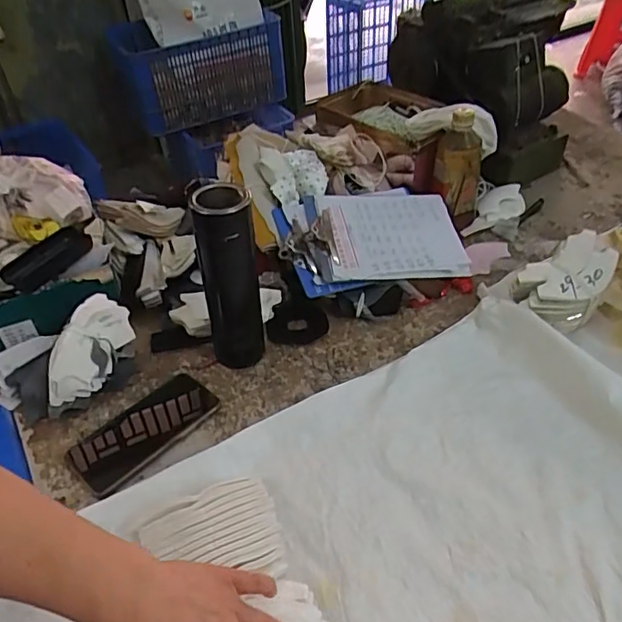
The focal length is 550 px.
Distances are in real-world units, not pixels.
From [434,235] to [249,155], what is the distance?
0.302 meters

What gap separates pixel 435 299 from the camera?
2.536ft

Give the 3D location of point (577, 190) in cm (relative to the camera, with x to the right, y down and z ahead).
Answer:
(47.6, -21.5, 97.9)

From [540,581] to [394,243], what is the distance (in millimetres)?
471

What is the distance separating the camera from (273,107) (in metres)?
2.634

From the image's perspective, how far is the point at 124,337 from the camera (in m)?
0.652

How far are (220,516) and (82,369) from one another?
0.236 meters

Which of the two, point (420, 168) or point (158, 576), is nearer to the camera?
point (158, 576)

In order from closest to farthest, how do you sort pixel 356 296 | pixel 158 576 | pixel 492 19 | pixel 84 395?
pixel 158 576
pixel 84 395
pixel 356 296
pixel 492 19

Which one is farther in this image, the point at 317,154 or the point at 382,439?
the point at 317,154

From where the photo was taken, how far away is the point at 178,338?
0.733 m

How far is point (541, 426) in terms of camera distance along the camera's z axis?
604 mm

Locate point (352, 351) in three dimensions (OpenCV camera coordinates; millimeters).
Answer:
(54, 52, 709)

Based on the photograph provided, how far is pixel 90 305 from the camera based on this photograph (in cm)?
66.5

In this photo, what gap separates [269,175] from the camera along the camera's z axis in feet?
2.605

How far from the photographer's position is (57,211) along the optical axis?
74.1cm

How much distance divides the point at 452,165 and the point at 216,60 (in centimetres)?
184.0

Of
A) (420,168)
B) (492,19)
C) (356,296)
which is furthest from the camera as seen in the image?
(492,19)

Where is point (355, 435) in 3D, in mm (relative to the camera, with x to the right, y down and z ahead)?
(49, 135, 593)

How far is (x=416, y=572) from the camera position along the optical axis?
0.494 metres

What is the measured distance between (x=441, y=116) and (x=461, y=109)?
4.0cm

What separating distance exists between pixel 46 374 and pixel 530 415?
1.783 feet

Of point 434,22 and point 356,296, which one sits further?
point 434,22
